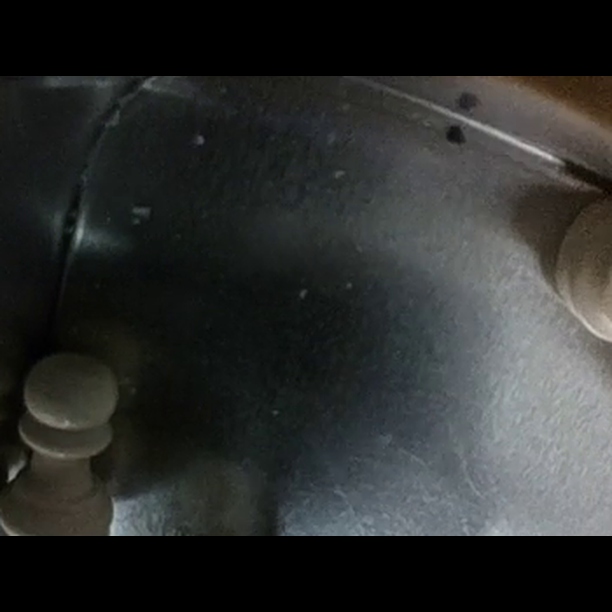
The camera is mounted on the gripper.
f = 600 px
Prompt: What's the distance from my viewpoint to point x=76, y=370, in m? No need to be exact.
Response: Around 0.07m

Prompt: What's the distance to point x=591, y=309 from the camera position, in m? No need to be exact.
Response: Around 0.06m

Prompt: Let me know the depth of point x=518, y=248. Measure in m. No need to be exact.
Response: Around 0.07m

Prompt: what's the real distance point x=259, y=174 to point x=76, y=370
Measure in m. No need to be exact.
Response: Around 0.03m

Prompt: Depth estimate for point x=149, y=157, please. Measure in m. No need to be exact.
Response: Around 0.07m

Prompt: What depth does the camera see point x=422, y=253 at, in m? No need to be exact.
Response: Around 0.07m

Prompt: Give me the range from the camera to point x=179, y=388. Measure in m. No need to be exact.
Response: Around 0.08m

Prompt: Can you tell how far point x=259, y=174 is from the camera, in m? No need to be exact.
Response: Around 0.07m

